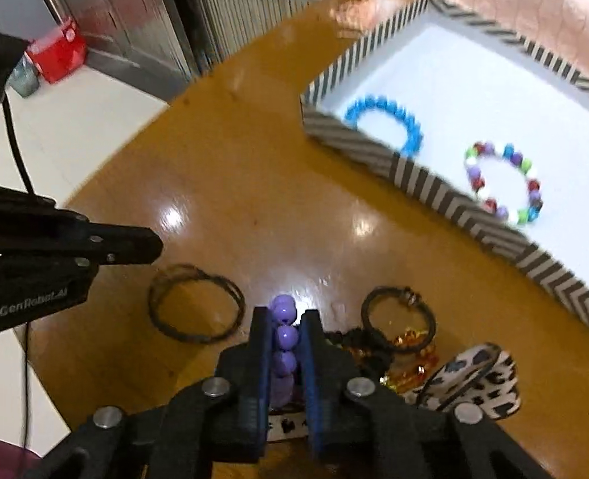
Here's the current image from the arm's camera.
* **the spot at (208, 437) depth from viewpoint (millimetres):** 63
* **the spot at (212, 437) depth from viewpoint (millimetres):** 64
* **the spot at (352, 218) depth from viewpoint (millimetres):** 230
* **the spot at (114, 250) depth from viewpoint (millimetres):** 163
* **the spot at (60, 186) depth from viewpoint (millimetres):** 1395
